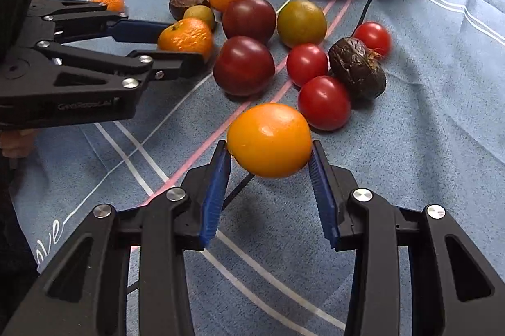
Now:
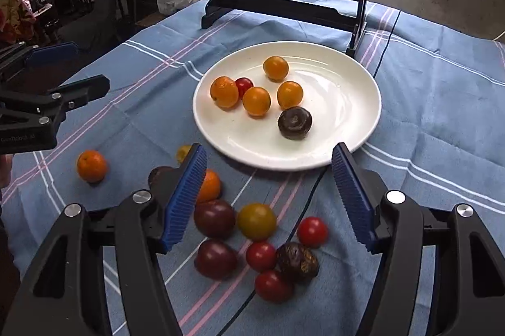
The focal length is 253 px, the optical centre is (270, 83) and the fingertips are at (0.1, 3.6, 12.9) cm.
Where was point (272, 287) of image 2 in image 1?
[325, 101]
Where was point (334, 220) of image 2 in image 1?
[396, 34]
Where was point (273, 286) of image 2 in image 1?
[327, 100]
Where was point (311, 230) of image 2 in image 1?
[372, 35]
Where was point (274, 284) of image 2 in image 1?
[328, 95]
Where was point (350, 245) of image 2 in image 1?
[418, 64]
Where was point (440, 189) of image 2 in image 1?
[499, 43]
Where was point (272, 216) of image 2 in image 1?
[322, 18]
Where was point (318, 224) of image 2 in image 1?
[380, 29]
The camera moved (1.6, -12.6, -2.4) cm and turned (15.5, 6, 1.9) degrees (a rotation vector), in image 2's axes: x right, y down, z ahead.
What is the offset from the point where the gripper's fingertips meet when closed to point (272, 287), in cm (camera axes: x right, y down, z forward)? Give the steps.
Same point in image 1: (325, 101)
Lens distortion: too large to triangulate
Depth by eye ≈ 15.9 cm
Right of the camera ≈ 0.2 cm
Down from the camera ≈ 16.9 cm
Offset = (right, down, depth) - fingertips = (0.2, 16.9, 15.9) - (0.1, 3.6, 12.9) = (0.1, 13.3, 3.0) cm
If I closed now, would that point be between the fingertips? no
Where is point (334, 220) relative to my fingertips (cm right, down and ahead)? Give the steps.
Same point in image 1: (396, 34)
Lens distortion: too large to triangulate
Depth by eye ≈ 22.0 cm
Right of the camera ≈ 6.4 cm
Down from the camera ≈ 13.7 cm
Offset = (right, down, depth) - fingertips = (6.4, 13.7, 22.0) - (0.1, 3.6, 12.9) = (6.3, 10.1, 9.1) cm
If I closed now, would that point be between the fingertips? no
